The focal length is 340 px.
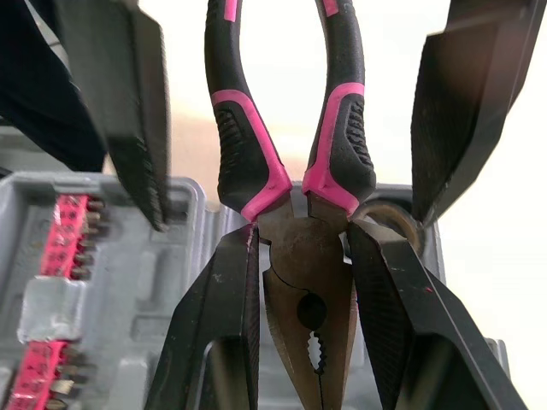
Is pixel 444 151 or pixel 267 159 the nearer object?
pixel 444 151

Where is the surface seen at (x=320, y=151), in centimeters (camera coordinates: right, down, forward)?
(1.4, -1.6, 10.0)

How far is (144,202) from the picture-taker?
0.258 ft

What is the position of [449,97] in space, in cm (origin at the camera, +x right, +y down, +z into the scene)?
(4.0, -2.5, 7.6)

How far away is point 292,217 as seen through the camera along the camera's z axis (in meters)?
0.099

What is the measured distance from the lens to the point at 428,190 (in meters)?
0.086

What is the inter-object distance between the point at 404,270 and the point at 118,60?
68 mm

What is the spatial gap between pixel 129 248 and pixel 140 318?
41 millimetres

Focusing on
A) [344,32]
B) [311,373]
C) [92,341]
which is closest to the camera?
[311,373]

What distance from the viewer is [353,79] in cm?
10.7

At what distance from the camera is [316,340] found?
0.092 meters

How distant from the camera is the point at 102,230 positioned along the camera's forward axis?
19.8 centimetres

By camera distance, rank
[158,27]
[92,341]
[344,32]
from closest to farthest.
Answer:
[158,27], [344,32], [92,341]

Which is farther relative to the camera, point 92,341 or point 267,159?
point 92,341

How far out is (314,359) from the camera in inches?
3.63

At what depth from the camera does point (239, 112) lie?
105 millimetres

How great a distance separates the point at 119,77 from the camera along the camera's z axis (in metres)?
0.063

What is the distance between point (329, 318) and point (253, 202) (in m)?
0.039

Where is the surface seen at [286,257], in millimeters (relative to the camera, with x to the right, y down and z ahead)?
(4, 15, 96)

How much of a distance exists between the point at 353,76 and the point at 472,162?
0.050 meters

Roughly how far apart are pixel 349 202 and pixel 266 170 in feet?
0.086

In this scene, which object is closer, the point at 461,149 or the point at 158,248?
the point at 461,149
